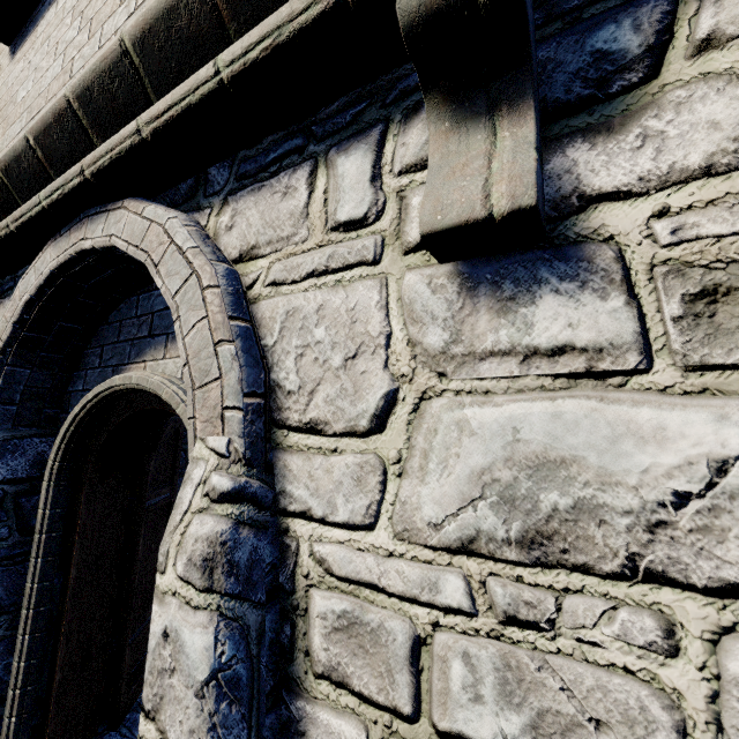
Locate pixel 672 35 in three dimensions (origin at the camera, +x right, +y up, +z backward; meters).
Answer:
(0.78, 0.86, -0.95)

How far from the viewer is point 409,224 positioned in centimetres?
127

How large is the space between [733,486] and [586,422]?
0.29 meters

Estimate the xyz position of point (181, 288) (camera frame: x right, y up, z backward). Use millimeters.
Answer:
(-851, 369, -1676)

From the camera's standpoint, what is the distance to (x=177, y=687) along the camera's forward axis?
1.13 m

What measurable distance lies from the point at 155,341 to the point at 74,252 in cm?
73

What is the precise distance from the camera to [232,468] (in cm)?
132

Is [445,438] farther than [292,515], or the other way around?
[292,515]

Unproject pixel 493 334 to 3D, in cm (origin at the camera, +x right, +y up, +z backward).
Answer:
(36, 10, -107)

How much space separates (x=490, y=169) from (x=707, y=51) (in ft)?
1.83

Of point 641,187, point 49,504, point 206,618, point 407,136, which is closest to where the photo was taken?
point 641,187

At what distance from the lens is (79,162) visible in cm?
231

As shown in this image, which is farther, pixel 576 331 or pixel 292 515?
pixel 292 515

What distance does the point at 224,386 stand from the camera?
4.66 feet

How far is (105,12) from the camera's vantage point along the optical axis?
2.12 metres

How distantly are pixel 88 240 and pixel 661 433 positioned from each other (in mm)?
2987

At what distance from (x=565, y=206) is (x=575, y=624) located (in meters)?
1.06

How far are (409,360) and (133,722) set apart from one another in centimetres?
424

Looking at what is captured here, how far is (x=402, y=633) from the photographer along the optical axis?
3.50 feet

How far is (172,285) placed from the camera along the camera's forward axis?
1720 millimetres

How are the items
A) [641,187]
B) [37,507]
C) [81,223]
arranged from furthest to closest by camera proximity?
[37,507] > [81,223] > [641,187]

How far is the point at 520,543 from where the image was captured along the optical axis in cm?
95

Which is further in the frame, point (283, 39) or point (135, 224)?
point (135, 224)
